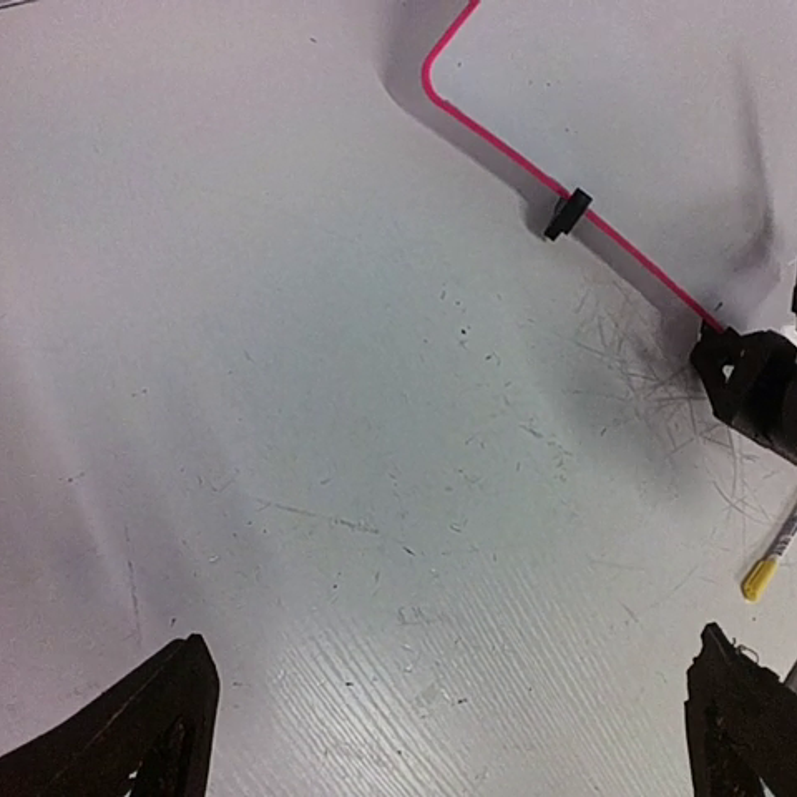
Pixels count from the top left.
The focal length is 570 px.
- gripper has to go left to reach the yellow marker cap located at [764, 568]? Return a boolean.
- False
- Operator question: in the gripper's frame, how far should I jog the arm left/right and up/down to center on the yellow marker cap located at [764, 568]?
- Right 23.5 centimetres; down 19.6 centimetres.
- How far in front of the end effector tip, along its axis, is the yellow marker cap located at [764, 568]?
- 21.6 centimetres.
